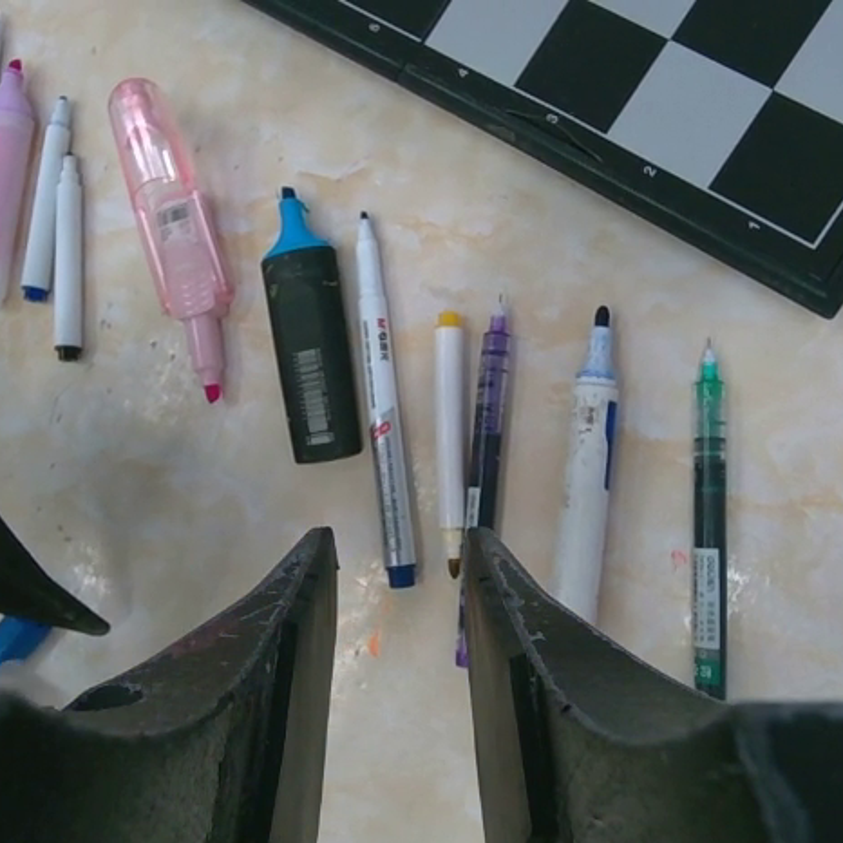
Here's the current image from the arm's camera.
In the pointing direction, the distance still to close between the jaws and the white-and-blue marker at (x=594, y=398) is 9 cm.
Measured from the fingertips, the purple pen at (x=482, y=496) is 11 cm away.
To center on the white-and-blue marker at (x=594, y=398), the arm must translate right.
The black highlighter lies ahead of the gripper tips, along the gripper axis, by 14 cm.
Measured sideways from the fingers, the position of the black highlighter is 4 cm left.
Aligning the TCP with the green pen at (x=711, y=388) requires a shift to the right.
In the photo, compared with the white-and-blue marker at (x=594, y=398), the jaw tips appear lower.
